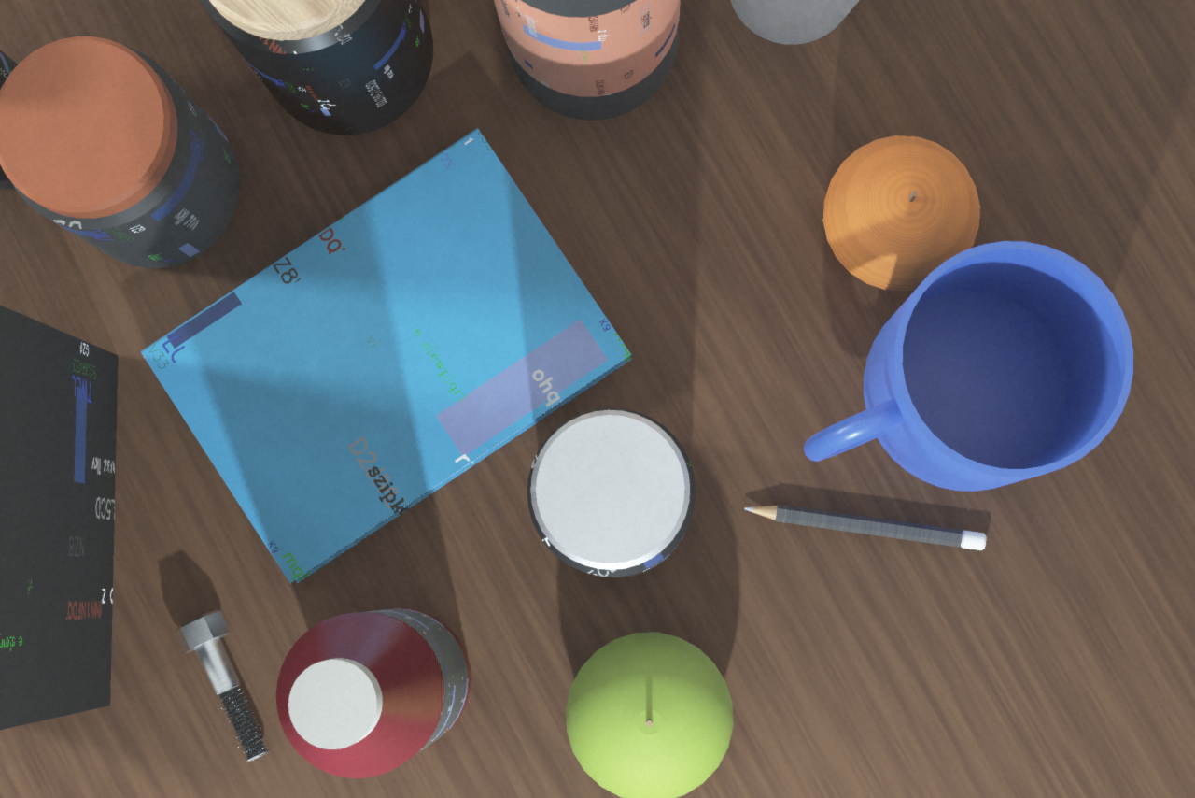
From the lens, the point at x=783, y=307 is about 81.1 centimeters away.
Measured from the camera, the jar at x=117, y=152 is 70.9 centimeters away.
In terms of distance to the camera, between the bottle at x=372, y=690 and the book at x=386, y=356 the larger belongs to the book.
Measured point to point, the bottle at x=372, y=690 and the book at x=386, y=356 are 20.6 centimeters apart.
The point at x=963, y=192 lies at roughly 76.1 centimeters from the camera.
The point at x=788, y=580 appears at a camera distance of 80.0 centimeters.
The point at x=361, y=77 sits 74.3 centimeters from the camera.
